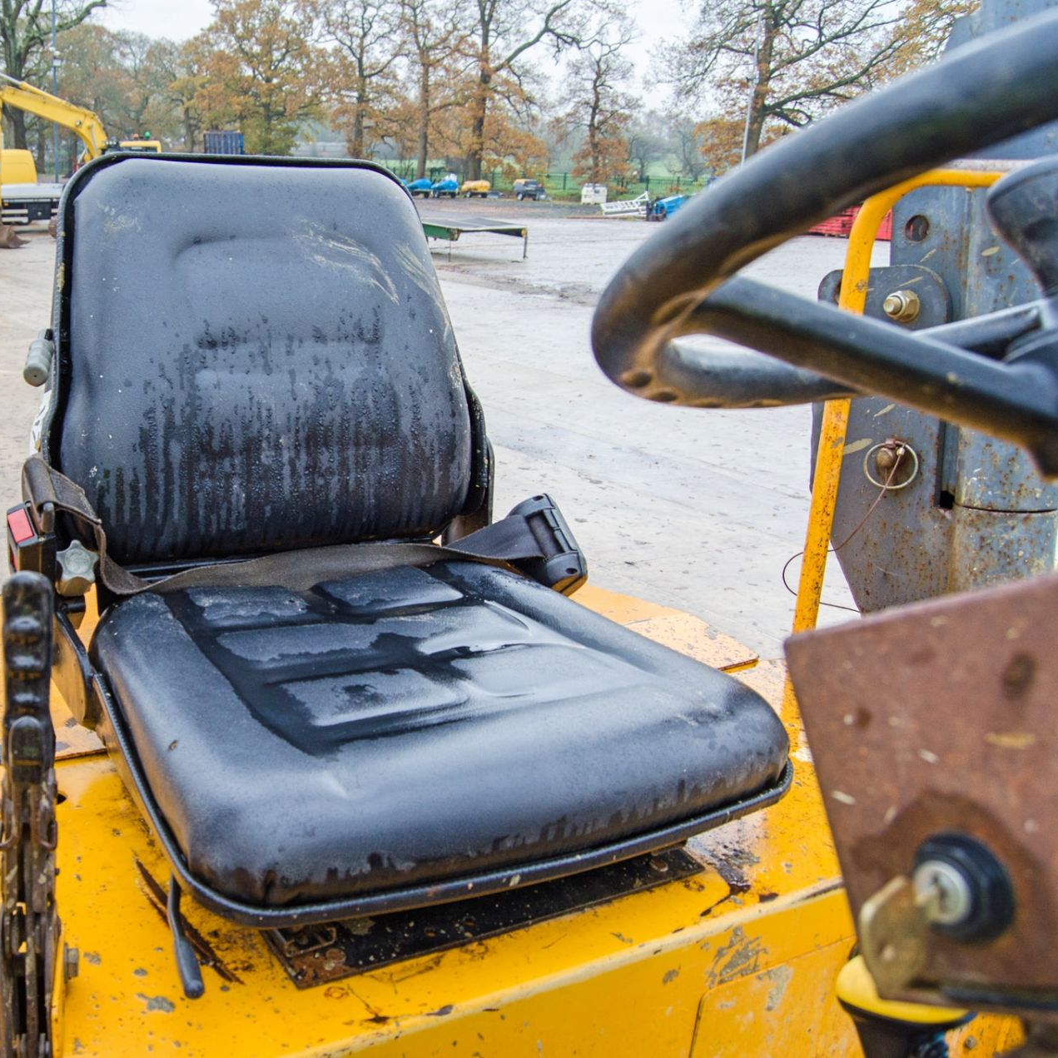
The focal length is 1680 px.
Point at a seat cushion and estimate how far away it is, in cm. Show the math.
Pixel: (414, 729)
Edges: (126, 719), (787, 743)
Span in pixels = sqrt((787 - 126)^2 + (743 - 719)^2) = 661 px
Physical span: about 46.8 cm
Depth = focal length * physical span / span in pixels = 1680 * 46.8 / 661 = 118.9 cm
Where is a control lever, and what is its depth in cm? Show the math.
Pixel: (184, 945)
Edges: (169, 879), (195, 998)
Span in pixels = sqrt((195 - 169)^2 + (998 - 879)^2) = 122 px
Physical span: about 8.1 cm
Depth = focal length * physical span / span in pixels = 1680 * 8.1 / 122 = 111.5 cm
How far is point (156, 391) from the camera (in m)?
1.457
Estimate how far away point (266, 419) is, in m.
1.486
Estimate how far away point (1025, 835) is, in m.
0.712
